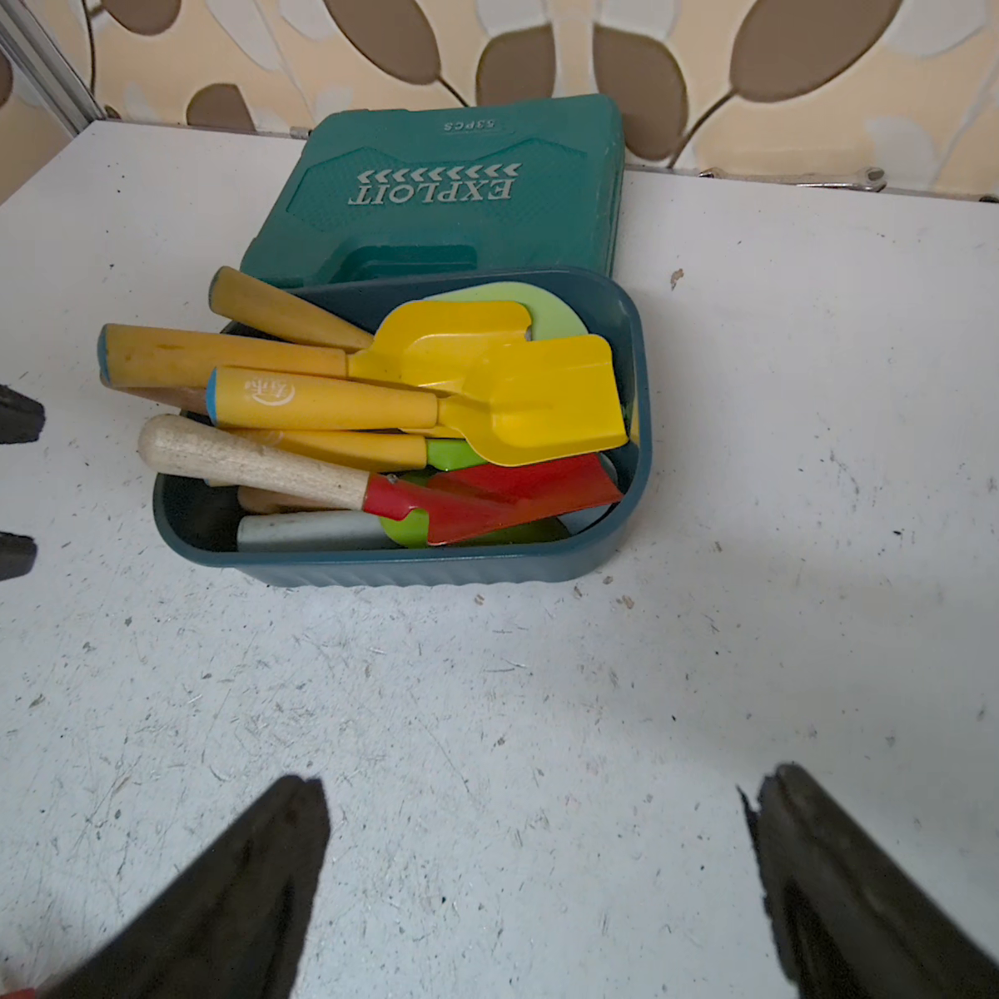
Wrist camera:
Query: how far ahead of the gripper tips is the storage box at (408, 571) along its axis
Use a full sentence.
Result: The fingertips would come level with the storage box at (408, 571) after a forward move of 16.3 cm.
Query: How far apart sideways are the gripper tips and the storage box at (408, 571), and in what direction? Use a full sentence.
Result: The side offset from the fingertips to the storage box at (408, 571) works out to 6.0 cm left.
